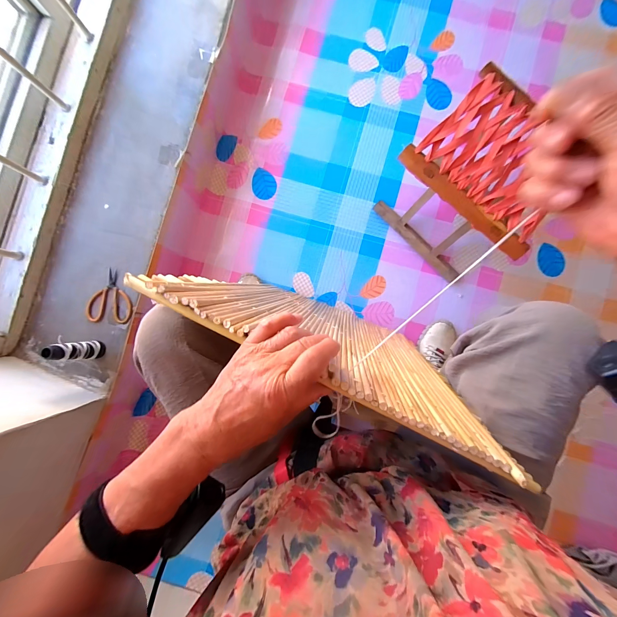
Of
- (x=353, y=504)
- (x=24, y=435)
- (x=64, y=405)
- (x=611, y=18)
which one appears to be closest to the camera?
(x=353, y=504)

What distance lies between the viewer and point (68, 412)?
0.506 m

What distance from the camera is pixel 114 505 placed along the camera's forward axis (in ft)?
0.683

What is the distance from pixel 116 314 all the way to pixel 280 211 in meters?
0.460

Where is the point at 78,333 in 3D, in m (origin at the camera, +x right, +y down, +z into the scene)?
(-0.502, 0.054, 0.599)

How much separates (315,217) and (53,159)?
0.578 m

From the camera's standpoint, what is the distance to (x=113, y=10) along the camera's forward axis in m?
0.577

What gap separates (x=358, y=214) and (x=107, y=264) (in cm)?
61.3

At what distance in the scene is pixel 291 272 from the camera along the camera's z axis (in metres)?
0.740

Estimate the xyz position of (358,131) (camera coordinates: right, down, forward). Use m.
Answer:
(0.135, -0.478, 0.740)

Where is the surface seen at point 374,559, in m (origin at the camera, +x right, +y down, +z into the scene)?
(0.047, 0.179, 0.196)

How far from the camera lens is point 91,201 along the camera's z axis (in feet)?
1.948

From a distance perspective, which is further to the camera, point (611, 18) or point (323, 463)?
point (611, 18)

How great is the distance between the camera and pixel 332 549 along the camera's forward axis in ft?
0.675

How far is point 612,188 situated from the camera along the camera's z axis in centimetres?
16.0

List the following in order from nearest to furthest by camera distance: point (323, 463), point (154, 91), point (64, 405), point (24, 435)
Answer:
point (323, 463), point (24, 435), point (64, 405), point (154, 91)

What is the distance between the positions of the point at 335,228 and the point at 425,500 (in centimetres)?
63.8

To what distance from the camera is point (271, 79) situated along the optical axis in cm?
74.7

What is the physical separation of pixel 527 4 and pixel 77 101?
113.0cm

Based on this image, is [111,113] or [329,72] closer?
[111,113]

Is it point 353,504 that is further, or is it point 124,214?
point 124,214

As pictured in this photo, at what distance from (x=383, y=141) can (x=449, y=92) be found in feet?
0.699

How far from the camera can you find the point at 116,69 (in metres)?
0.592
